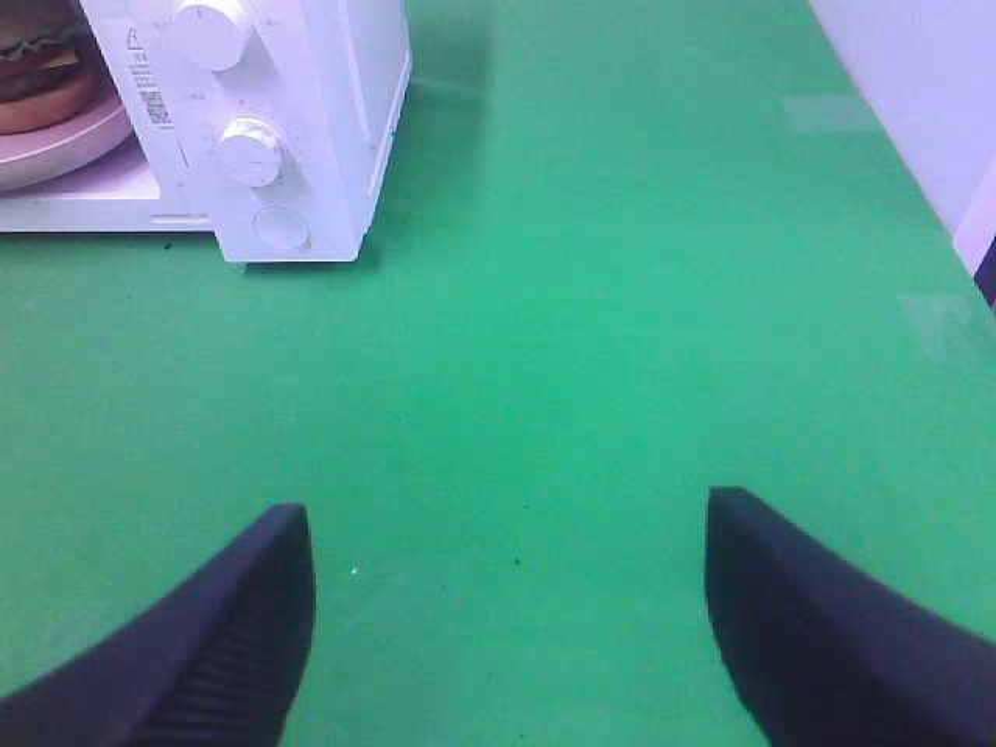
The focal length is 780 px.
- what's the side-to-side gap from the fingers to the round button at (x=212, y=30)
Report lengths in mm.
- 139 mm to the left
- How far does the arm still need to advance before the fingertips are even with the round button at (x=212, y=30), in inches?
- roughly 13.0 in
